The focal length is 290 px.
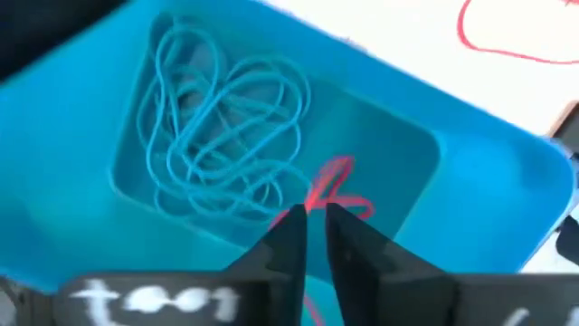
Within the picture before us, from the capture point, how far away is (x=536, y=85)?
14.9cm

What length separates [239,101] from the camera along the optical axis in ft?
0.50

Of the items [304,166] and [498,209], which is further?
[304,166]

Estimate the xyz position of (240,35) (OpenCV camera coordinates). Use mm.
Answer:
(-25, -64, 143)

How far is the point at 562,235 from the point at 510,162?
0.319 ft

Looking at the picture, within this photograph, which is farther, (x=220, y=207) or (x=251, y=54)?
(x=220, y=207)

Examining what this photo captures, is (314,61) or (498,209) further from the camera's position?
(314,61)

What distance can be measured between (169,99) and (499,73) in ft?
0.56

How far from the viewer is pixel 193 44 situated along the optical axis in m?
0.14

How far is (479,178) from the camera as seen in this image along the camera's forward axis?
0.13 metres

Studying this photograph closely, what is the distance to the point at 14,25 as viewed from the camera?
14.2cm

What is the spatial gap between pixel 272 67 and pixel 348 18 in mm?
44

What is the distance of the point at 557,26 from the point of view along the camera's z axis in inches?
5.60

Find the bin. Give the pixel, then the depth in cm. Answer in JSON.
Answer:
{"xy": [507, 181], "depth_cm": 11.6}

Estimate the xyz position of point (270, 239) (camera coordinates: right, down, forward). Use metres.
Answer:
(-0.005, 0.019, 0.075)

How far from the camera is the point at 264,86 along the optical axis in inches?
5.92

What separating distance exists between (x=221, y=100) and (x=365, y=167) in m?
0.09

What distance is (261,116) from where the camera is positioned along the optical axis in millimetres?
154
